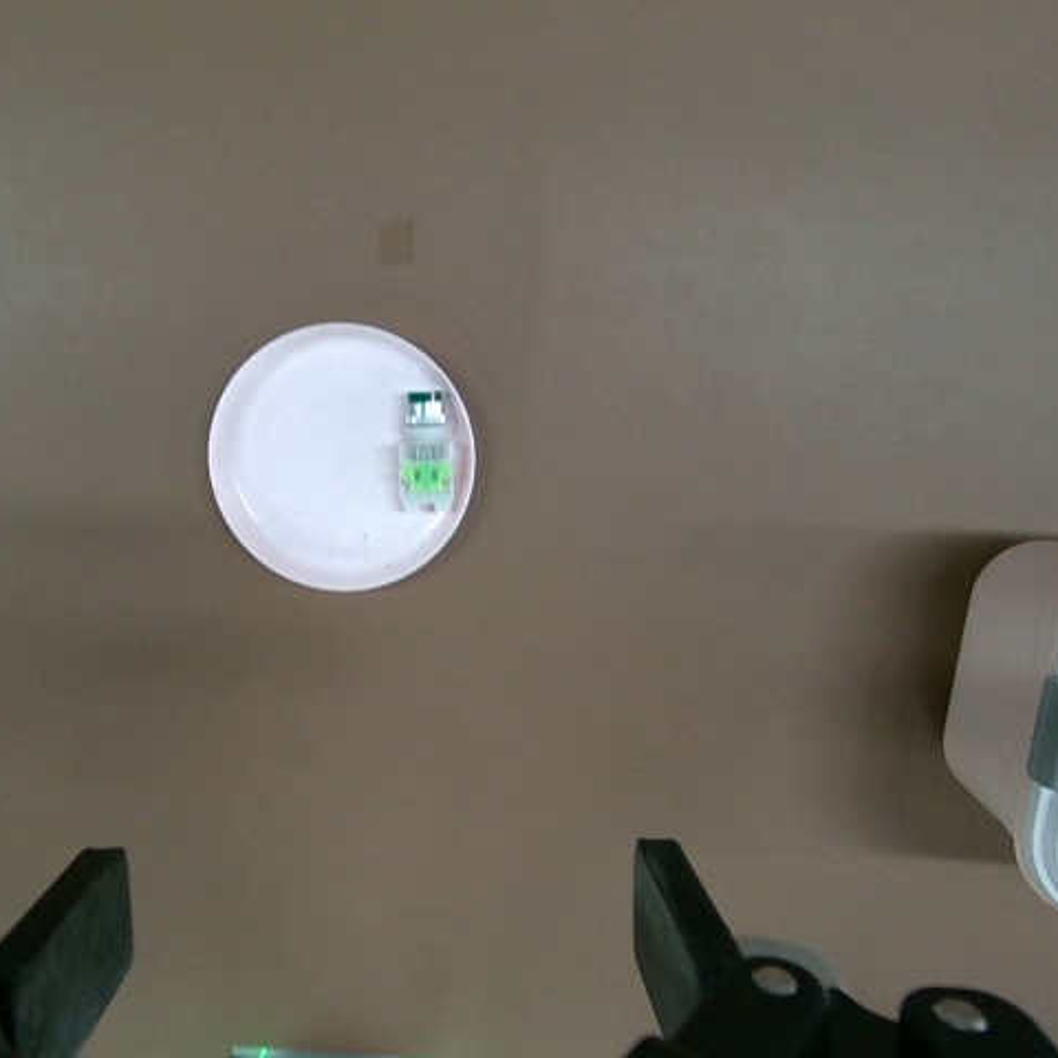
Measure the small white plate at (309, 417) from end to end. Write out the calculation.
Physical size ≈ 18.6 cm
Endpoints: (246, 362), (436, 552)
Apparent size = sqrt((436 - 246)^2 + (552 - 362)^2) = 269 px
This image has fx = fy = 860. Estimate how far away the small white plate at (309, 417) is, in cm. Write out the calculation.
Distance = focal length * physical size / apparent size = 860 * 18.6 / 269 = 59.5 cm
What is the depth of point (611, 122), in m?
0.564
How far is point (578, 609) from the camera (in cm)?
62.6
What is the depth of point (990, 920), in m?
0.673
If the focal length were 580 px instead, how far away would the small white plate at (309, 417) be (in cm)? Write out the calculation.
Distance = focal length * physical size / apparent size = 580 * 18.6 / 269 = 40.1 cm
